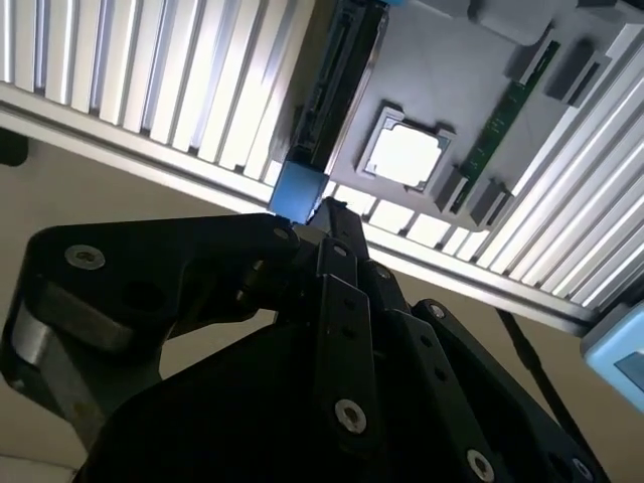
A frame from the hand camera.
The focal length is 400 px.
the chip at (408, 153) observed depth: 12.0 inches.
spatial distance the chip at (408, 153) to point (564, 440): 9.7 inches.
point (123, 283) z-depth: 2.9 inches.
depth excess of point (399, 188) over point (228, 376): 10.4 inches.
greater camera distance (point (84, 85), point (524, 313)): Point (524, 313).
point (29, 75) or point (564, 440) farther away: Point (29, 75).
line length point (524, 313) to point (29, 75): 19.5 inches.
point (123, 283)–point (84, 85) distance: 11.8 inches.
